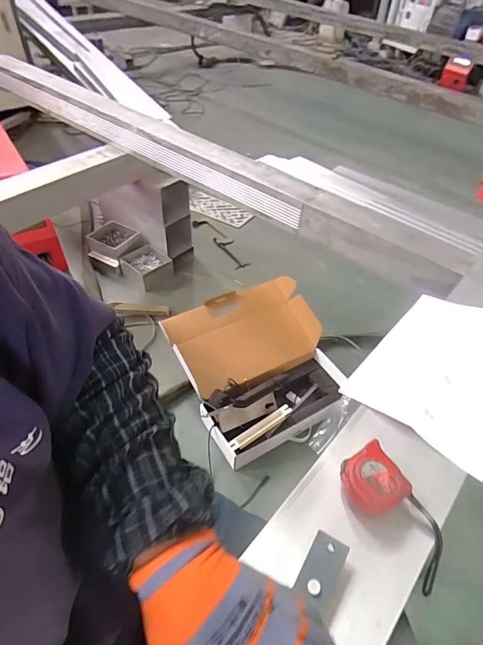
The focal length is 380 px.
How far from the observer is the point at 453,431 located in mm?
470

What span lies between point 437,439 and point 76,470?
0.419 metres

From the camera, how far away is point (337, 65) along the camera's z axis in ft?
7.851

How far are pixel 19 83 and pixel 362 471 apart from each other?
5.933 feet

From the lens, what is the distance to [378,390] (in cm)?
51.0

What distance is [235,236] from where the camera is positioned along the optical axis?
180.2cm

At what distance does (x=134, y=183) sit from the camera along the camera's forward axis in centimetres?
144.2

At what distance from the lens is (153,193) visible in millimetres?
1445

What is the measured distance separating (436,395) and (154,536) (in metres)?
0.417

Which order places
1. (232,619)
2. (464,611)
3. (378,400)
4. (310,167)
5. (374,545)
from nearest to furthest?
(232,619), (374,545), (378,400), (464,611), (310,167)

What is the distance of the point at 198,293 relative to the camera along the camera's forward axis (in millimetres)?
1571

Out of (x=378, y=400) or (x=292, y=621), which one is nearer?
(x=292, y=621)

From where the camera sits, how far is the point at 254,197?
107.3 cm

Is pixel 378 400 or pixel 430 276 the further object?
pixel 430 276

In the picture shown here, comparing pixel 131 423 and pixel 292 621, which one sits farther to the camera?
pixel 131 423

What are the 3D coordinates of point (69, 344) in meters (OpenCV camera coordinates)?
(-0.135, 0.019, 0.303)

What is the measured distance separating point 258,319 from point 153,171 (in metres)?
0.627

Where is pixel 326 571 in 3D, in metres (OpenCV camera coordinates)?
(0.082, 0.241, 0.337)

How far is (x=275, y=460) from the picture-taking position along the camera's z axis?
104.8cm

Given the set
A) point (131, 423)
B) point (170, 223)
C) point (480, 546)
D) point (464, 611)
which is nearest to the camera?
point (131, 423)

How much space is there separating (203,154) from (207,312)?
457mm

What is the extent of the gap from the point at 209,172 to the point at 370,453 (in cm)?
95.5

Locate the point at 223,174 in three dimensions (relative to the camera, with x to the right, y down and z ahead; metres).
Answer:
(-0.046, -0.405, 1.106)
